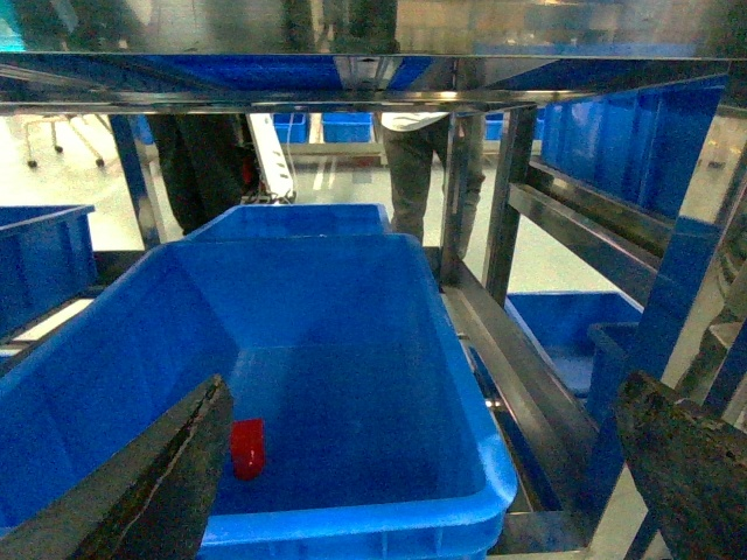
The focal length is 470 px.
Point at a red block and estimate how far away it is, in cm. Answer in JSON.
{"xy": [246, 448], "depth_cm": 44.2}
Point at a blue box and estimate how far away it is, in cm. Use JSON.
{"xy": [351, 531], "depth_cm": 21.6}
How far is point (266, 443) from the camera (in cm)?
50.2
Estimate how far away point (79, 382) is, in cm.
39.3
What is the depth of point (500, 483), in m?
0.24
